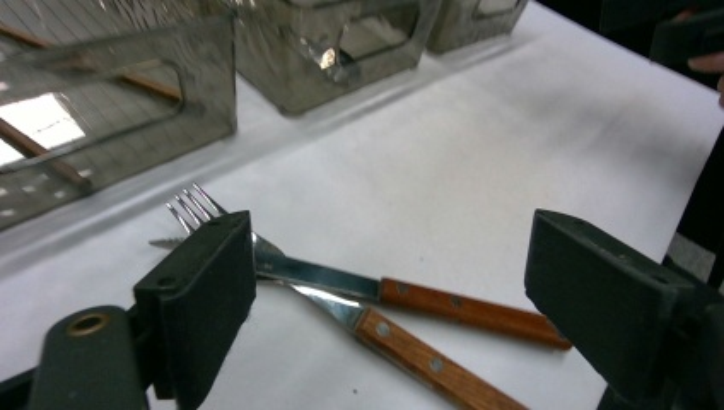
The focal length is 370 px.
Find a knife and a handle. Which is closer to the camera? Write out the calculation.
Knife: pixel (514, 322), depth ≈ 18.0 cm
Handle: pixel (451, 380), depth ≈ 15.6 cm
Depths: 15.6 < 18.0
Closer to the camera: handle
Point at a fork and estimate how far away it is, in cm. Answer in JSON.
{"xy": [381, 335], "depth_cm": 16.0}
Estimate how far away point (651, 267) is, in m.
0.069
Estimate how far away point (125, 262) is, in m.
0.169
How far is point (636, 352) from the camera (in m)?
0.068
